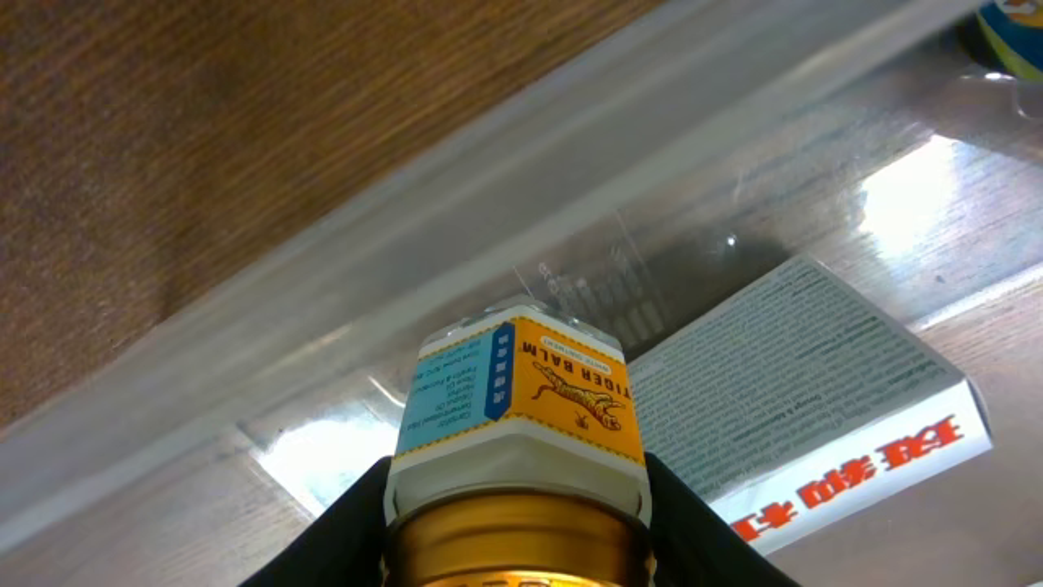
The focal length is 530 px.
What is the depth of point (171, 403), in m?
0.151
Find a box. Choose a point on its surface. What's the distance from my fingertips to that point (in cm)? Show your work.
Where the fingertips would meet: pixel (518, 482), depth ≈ 9.5 cm
Box: pixel (805, 410), depth ≈ 10.3 cm
Forward = object depth − fingertip depth = 10.3 − 9.5 = 0.8 cm
Right of the fingertips ≈ 5.6 cm
Down from the fingertips ≈ -1.1 cm
Straight-line distance = √(forward² + right² + down²) = √(0.8² + 5.6² + (-1.1)²) = 5.8 cm
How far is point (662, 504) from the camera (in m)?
0.075
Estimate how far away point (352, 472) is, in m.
0.166
